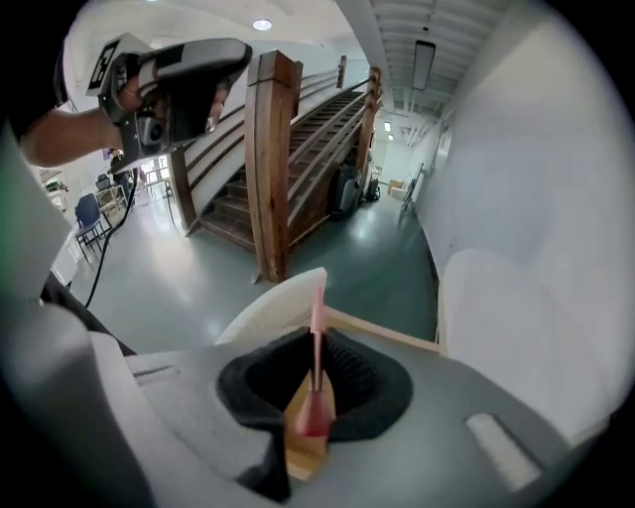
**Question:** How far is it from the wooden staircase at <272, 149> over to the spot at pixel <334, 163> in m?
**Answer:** 1.19 m

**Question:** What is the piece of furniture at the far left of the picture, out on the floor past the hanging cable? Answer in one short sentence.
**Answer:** It is a blue chair.

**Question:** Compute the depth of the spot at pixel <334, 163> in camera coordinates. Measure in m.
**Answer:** 1.55 m

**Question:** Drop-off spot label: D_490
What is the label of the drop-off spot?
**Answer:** D_490

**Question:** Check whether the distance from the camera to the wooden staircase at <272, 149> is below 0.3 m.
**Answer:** no

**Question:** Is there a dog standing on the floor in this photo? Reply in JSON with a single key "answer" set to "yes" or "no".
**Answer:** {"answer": "no"}

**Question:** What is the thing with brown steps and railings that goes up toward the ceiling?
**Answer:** A wooden staircase

